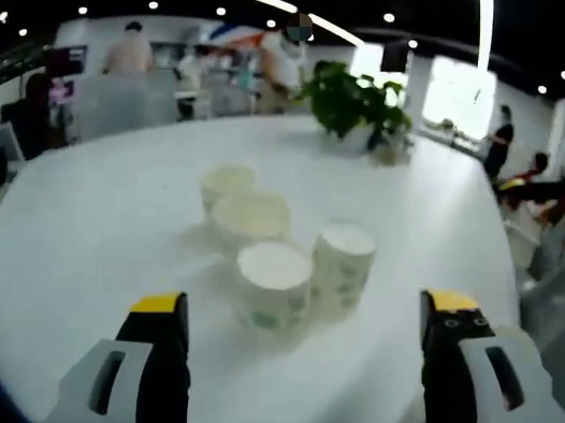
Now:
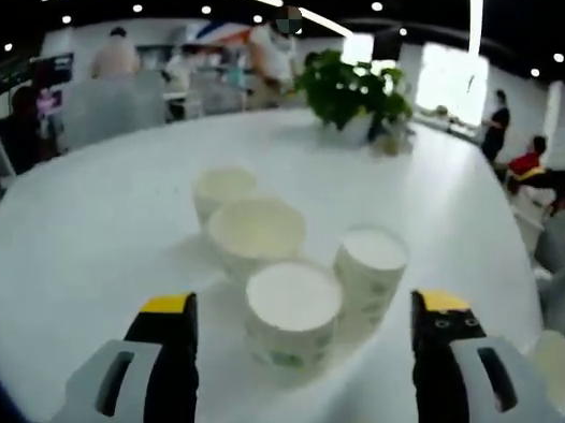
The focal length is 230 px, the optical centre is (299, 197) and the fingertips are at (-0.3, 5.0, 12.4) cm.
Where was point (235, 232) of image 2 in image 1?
[238, 217]
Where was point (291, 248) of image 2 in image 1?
[281, 233]
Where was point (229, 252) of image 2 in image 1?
[230, 233]
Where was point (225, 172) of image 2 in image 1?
[230, 169]
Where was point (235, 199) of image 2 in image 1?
[240, 191]
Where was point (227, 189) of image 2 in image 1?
[232, 182]
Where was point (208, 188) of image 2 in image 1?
[214, 182]
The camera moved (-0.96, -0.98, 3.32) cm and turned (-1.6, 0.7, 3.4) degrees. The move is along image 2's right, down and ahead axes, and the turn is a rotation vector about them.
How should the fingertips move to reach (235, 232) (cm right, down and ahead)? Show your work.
Same point in image 1: (238, 217)
Lens distortion: small
With the camera's turn undone = (238, 217) rotated by (1.6, -0.7, -3.4) degrees = (236, 214)
Parallax in y = 214 − 232 = -18 px
Pixels from centre = 214 − 197 = 17 px
Depth = (focal length × move down − pixels from centre × move ahead) / parallax = (230 × (-0.98) − 17 × 3.32) / (-18) = (-225.4 − 56.44) / (-18) = -281.84 / (-18) = 15.7 cm
Right of the camera ≈ -4.5 cm
Down from the camera ≈ 2.4 cm
From the fingertips = (right, down, depth) − fingertips = (-4.5, 2.4, 15.7) − (-0.3, 5.0, 12.4) = (-4.2, -2.6, 3.3) cm
Between the fingers? no
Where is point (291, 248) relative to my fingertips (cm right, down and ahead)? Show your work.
Same point in image 1: (281, 233)
Lens distortion: small
With the camera's turn undone = (281, 233) rotated by (1.6, -0.7, -3.4) degrees = (280, 228)
Parallax in y = 228 − 248 = -20 px
Pixels from centre = 228 − 197 = 31 px
Depth = (focal length × move down − pixels from centre × move ahead) / parallax = (230 × (-0.98) − 31 × 3.32) / (-20) = (-225.4 − 102.92) / (-20) = -328.32 / (-20) = 16.4 cm
Right of the camera = (x − centre x) × depth / focal length = (291 − 299) × 16.4 / 230 = -0.6 cm
Down from the camera = (y − centre y) × depth / focal length = (248 − 197) × 16.4 / 230 = 3.6 cm
From the fingertips = (right, down, depth) − fingertips = (-0.6, 3.6, 16.4) − (-0.3, 5.0, 12.4) = (-0.3, -1.4, 4.0) cm
Between the fingers? no
